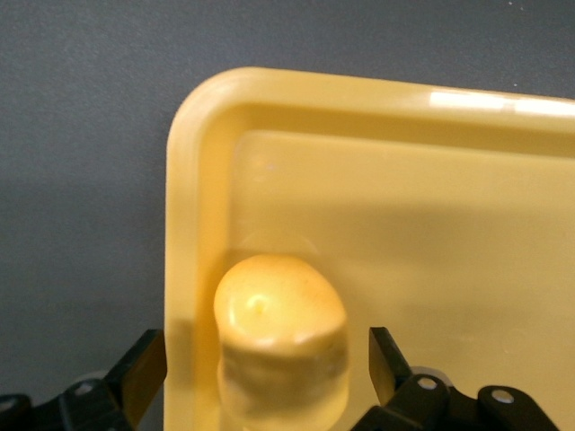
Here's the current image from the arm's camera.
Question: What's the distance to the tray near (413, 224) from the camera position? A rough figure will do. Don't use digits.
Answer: seven inches

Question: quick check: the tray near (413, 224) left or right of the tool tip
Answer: right

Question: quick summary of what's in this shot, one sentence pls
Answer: A rounded yellow object sits in a yellow tray on a dark surface, with two black gripper fingers either side of it at the bottom of the frame.

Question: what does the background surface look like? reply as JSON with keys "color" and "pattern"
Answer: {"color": "dark grey", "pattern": "plain"}

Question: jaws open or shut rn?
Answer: open

